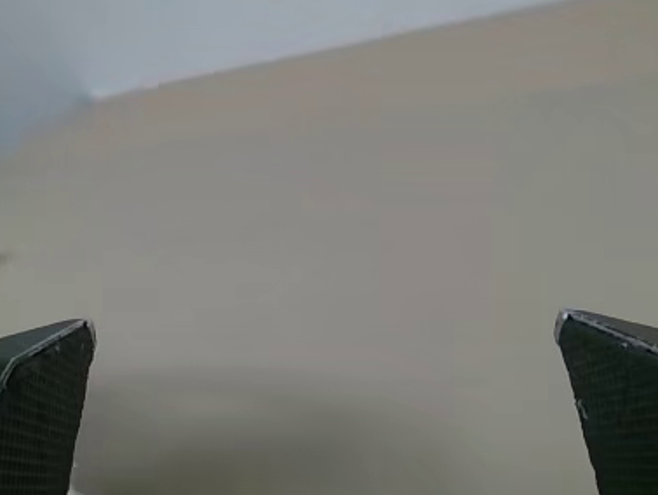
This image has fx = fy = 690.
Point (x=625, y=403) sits 8.7 centimeters from the camera.
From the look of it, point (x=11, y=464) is 6.7 centimeters from the camera.
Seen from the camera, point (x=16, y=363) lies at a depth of 7.4 centimeters.
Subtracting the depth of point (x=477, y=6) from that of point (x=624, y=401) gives -54.0 centimeters.
